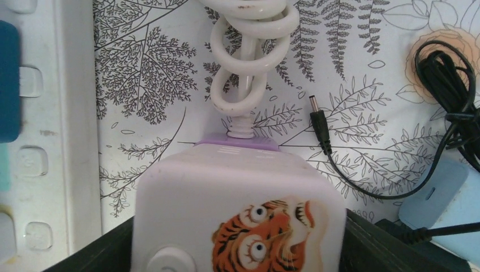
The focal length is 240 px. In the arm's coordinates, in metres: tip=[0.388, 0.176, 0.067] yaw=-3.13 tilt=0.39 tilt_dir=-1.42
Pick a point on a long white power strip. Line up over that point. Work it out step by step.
Long white power strip: at (50, 198)
Where the gripper would land: (245, 224)
Gap right in the picture ≈ -0.108 m
Gap up in the picture ≈ 0.000 m
Picture right, in the arm's axes = (cos(yaw), sin(yaw)) = (cos(-3.13), sin(-3.13)) = (-1.000, -0.012)
Picture up, in the arm's axes = (-sin(yaw), cos(yaw)) = (0.012, -1.000)
Move = gap right × picture right + gap up × picture up = -0.108 × (-1.000, -0.012) + 0.000 × (0.012, -1.000) = (0.108, 0.001) m
New position = tip + move = (0.388, 0.176) + (0.108, 0.001) = (0.496, 0.177) m
Length of the move = √(0.108² + 0.001²) = 0.108 m
Already lined up (within 0.02 m)? 0.108 ≥ 0.02, so no
